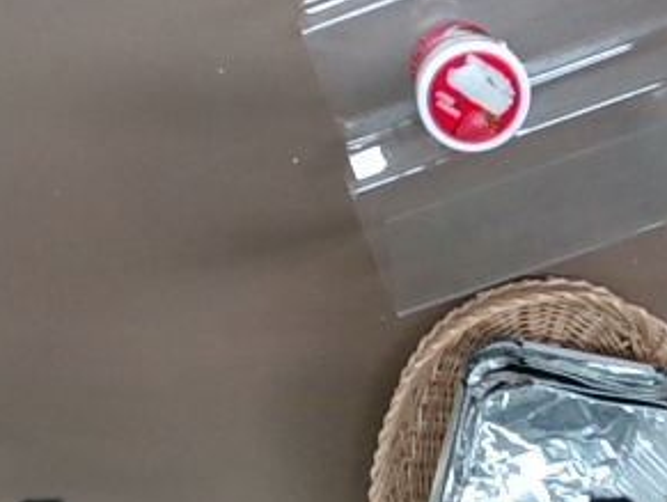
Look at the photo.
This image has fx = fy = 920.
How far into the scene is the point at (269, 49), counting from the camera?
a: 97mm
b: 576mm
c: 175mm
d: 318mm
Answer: b: 576mm
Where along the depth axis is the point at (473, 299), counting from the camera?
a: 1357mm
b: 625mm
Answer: b: 625mm
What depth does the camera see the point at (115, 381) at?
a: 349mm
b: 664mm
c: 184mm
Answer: b: 664mm
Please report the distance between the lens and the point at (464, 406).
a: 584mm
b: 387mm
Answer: a: 584mm
